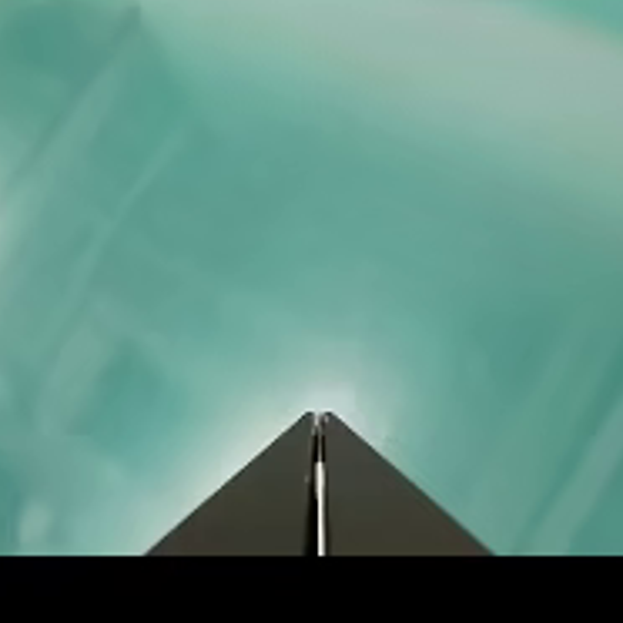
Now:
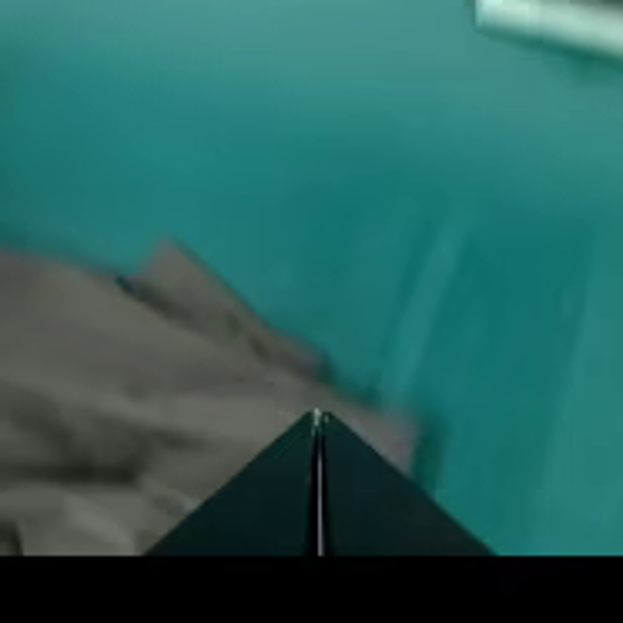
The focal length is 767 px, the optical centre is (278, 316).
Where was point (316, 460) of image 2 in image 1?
on the gripper
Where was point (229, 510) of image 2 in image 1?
on the gripper
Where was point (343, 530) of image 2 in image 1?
on the gripper
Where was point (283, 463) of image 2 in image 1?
on the gripper
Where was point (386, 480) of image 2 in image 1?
on the gripper
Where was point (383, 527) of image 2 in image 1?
on the gripper
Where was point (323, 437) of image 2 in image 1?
on the gripper
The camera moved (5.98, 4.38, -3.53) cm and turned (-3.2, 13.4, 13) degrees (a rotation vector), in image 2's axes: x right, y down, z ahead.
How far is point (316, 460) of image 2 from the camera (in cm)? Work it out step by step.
In image 1: it moves with the camera, so can't triangulate
Depth ≈ 14.3 cm
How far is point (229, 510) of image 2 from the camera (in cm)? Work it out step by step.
In image 1: it moves with the camera, so can't triangulate
Depth ≈ 11.8 cm
